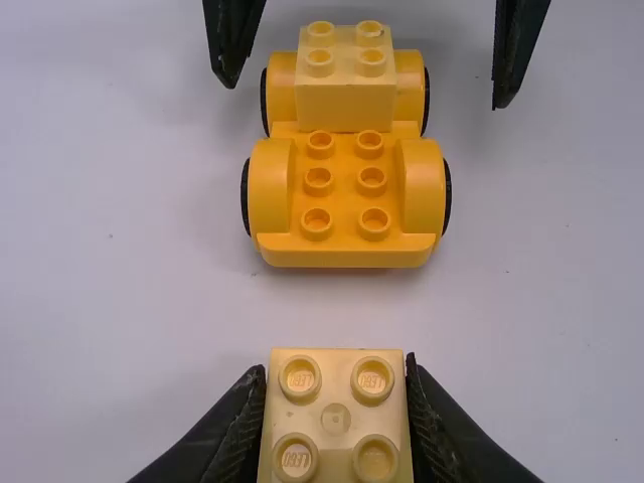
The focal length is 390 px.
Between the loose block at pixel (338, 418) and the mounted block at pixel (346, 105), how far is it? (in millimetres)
Roughly 92 millimetres

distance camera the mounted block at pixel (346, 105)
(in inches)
Roughly 4.9 inches

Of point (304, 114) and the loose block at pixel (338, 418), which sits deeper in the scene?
Point (304, 114)

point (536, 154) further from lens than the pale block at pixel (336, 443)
Yes

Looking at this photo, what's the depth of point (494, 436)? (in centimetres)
Roughly 10.2 centimetres

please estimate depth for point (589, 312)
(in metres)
Roughly 0.120 metres

